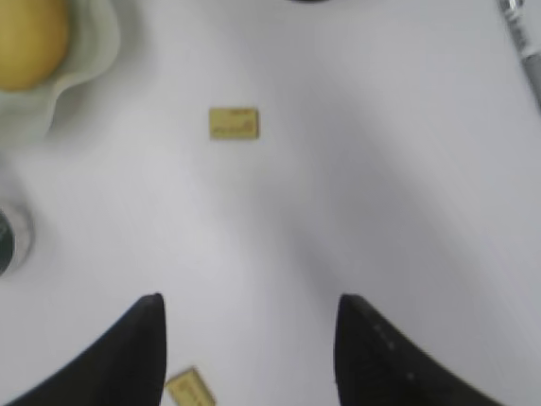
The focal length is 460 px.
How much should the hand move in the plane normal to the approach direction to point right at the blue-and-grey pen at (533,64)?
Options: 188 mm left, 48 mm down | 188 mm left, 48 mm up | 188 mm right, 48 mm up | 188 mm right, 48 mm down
188 mm right, 48 mm up

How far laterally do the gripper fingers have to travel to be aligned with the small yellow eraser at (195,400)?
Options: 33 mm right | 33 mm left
33 mm left

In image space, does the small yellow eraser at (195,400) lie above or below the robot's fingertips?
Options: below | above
below

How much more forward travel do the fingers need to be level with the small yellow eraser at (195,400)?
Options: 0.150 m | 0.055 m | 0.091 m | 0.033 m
0.150 m

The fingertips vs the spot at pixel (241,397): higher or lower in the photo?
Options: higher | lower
higher

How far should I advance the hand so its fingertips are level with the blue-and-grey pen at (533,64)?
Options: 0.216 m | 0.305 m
0.216 m

